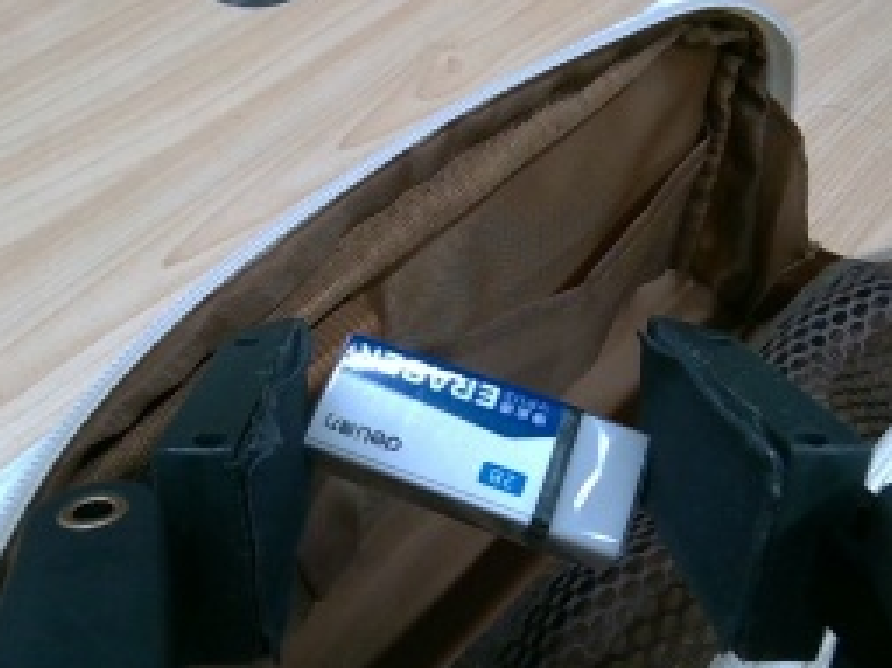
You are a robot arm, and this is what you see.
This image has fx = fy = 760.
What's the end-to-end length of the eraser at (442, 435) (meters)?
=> Around 0.040 m
